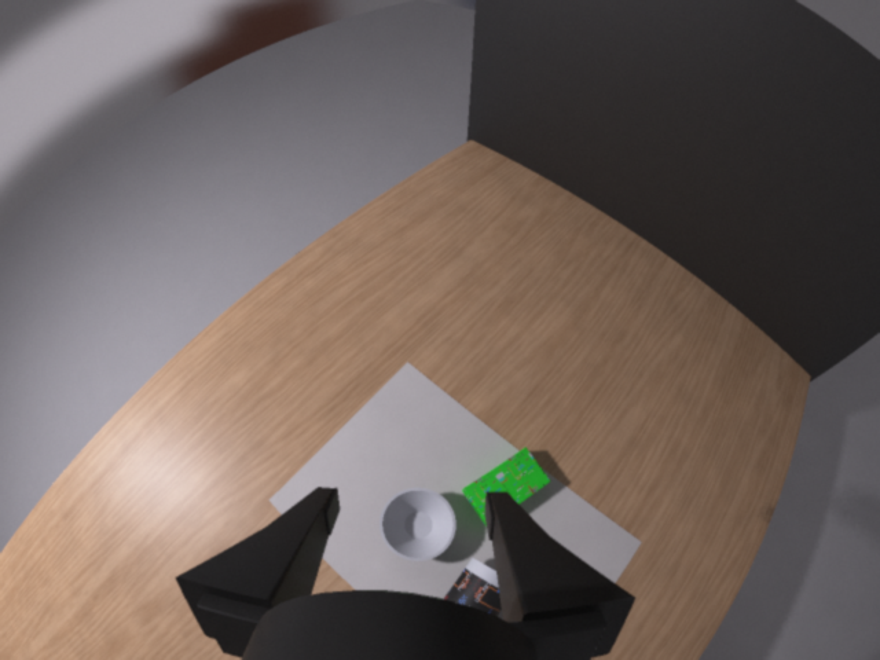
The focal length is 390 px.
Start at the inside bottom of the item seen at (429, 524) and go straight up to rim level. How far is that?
3.2 cm.

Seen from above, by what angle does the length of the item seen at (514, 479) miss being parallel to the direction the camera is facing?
57°.

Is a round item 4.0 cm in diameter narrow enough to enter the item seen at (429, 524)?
Yes.

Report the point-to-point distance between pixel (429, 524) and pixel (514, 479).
12.1 cm.

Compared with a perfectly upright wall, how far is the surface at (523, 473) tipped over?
90°.

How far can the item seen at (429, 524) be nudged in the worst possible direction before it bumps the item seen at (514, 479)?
2.6 cm.

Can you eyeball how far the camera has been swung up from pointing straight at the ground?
30°.

